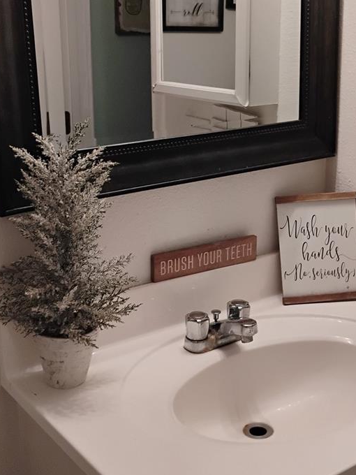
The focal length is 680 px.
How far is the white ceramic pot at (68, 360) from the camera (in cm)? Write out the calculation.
Edge pixels: (37, 348), (93, 348)
Real size ≈ 10.0 cm
Apparent size = 93 - 37 = 56 px
Depth = focal length × real size / apparent size = 680 × 10.0 / 56 = 121.4 cm
